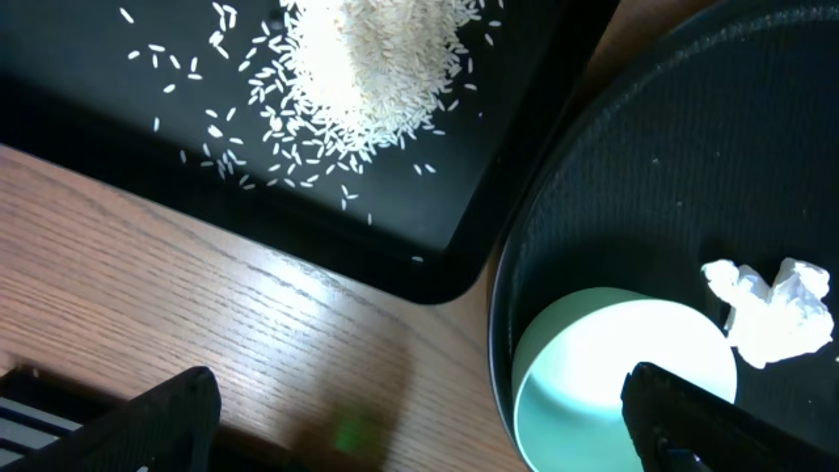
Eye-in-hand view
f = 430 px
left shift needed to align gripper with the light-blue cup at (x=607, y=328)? no
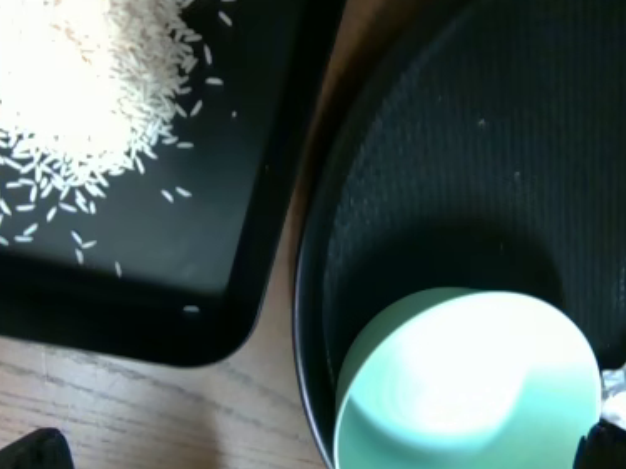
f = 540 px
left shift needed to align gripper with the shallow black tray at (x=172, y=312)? yes
